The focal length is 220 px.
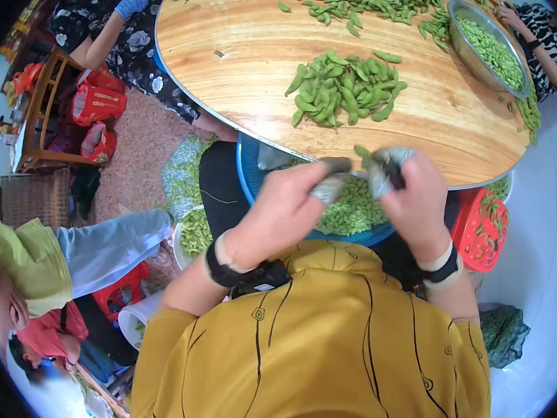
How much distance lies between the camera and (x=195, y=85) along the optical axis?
1.009ft

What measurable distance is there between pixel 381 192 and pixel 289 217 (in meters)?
0.100

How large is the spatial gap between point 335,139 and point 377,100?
8.8cm

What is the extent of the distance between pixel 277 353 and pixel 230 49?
43.2 cm

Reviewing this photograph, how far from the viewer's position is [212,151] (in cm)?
49.8

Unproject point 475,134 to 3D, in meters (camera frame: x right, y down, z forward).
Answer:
(0.360, -0.135, 0.248)

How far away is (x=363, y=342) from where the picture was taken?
0.541 ft

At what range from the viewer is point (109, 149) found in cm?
115.9

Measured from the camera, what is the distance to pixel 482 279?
135.9 cm

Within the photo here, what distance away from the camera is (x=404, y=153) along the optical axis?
174 mm

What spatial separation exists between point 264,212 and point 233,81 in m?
0.239

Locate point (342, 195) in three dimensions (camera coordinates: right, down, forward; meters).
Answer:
(0.144, -0.029, 0.471)

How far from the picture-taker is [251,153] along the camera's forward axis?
1.559 ft

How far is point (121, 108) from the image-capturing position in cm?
113.1

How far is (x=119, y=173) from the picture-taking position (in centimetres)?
120.6

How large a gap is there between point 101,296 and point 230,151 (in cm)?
114.0

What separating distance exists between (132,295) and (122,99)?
138.3 cm

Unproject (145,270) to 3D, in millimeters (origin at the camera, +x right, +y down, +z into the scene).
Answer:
(-886, 412, 1181)
